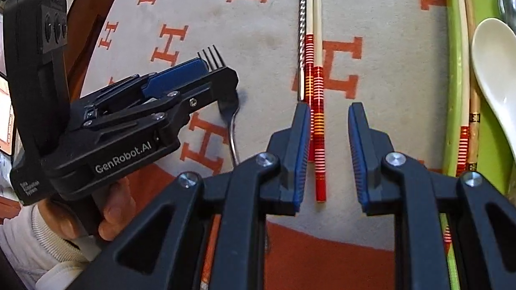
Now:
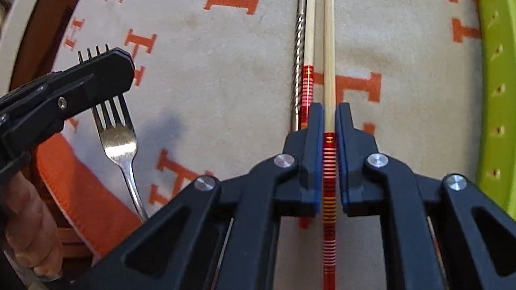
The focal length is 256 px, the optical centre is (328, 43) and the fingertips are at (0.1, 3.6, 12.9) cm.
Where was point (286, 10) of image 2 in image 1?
out of view
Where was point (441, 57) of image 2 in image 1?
[410, 21]
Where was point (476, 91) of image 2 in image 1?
[441, 46]
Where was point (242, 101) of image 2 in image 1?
[258, 65]
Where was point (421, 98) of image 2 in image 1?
[395, 53]
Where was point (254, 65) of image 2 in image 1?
[267, 38]
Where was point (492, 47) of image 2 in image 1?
[451, 11]
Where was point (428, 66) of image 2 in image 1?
[399, 29]
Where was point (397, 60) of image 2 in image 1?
[375, 26]
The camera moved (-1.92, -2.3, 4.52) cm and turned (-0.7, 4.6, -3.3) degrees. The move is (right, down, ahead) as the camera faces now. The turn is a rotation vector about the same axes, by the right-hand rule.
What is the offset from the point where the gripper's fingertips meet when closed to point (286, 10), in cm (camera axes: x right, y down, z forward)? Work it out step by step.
Same point in image 1: out of view, so can't triangulate
Depth by eye ≈ 16.6 cm
Right of the camera = (x - centre x) · depth / focal length = (286 - 328) · 16.6 / 256 = -2.7 cm
Down from the camera = (y - centre y) · depth / focal length = (10 - 43) · 16.6 / 256 = -2.1 cm
Offset = (right, down, depth) - fingertips = (-2.7, -2.1, 16.6) - (0.1, 3.6, 12.9) = (-2.8, -5.7, 3.7) cm
Between the fingers? no
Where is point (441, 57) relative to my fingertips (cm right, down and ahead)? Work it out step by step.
Same point in image 1: (410, 21)
Lens distortion: too large to triangulate
Depth by eye ≈ 13.8 cm
Right of the camera ≈ 6.6 cm
Down from the camera ≈ 0.8 cm
Offset = (right, down, depth) - fingertips = (6.6, 0.8, 13.8) - (0.1, 3.6, 12.9) = (6.5, -2.8, 0.9) cm
Between the fingers? no
